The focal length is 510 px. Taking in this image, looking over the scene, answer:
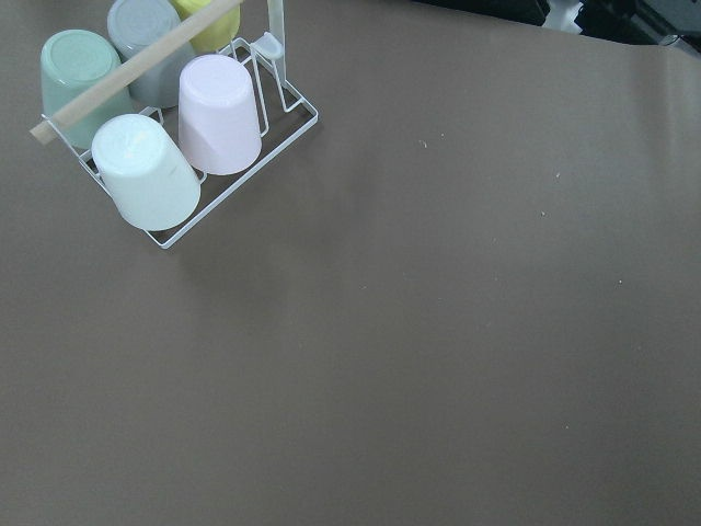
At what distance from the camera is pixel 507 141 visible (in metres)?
0.615

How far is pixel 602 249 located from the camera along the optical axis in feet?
1.958

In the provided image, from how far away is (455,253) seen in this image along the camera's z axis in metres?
0.574

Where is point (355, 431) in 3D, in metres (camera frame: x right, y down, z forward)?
(0.004, 0.168, 0.518)

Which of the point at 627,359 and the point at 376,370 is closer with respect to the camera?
the point at 376,370

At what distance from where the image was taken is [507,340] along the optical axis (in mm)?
558

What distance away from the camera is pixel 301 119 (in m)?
0.590

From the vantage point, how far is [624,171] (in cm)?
62.5

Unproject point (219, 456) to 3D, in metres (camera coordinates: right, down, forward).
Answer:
(-0.128, 0.186, 0.498)

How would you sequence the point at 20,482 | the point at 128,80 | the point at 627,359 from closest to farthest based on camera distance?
1. the point at 128,80
2. the point at 20,482
3. the point at 627,359

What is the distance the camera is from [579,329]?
57.1 cm

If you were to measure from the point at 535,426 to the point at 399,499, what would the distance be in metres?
0.163

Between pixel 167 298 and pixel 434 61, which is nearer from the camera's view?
pixel 167 298

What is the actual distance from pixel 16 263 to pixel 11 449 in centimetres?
18.2

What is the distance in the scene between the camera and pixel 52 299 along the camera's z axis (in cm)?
51.3

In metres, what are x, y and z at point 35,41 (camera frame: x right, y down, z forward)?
(-0.358, -0.255, 0.574)

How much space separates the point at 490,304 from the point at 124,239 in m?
0.400

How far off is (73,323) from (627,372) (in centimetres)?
59.0

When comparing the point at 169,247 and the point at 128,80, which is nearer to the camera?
the point at 128,80

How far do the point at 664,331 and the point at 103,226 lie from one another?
63.2 centimetres

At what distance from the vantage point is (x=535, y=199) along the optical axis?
602 mm

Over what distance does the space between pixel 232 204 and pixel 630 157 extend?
0.485 meters

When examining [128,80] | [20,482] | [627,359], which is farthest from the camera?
[627,359]
